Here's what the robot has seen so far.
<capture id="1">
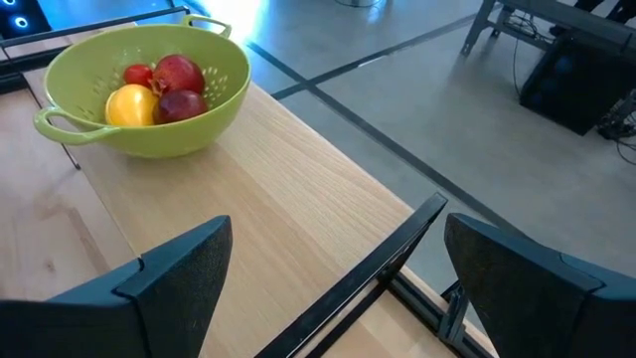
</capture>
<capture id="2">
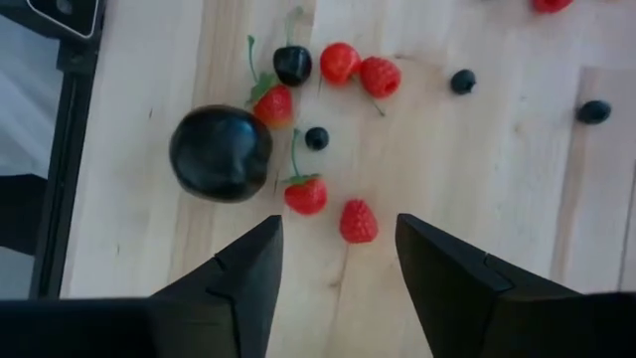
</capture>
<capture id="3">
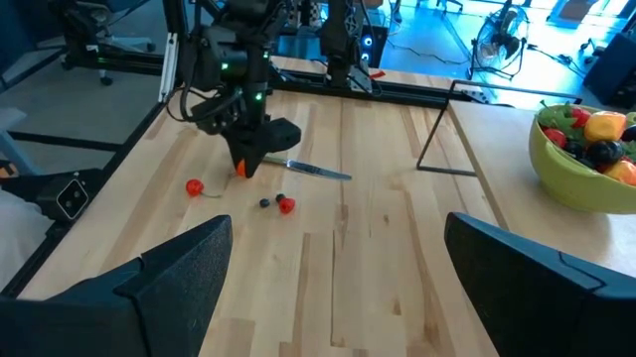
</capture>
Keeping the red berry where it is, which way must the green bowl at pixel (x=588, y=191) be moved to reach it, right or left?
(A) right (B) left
(B) left
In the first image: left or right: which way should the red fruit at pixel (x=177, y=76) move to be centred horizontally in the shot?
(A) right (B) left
(A) right
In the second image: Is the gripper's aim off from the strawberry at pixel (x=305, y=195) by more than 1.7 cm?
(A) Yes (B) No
(A) Yes
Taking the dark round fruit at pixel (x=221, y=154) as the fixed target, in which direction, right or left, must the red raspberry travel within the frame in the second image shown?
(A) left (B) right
(A) left
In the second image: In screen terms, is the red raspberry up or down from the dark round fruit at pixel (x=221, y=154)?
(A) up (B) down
(B) down
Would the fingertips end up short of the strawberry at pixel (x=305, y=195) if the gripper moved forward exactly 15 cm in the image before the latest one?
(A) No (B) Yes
(A) No
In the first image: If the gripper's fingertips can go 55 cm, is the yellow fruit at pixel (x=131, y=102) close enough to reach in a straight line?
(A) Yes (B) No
(A) Yes
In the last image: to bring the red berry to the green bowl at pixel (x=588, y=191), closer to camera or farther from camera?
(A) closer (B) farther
(A) closer
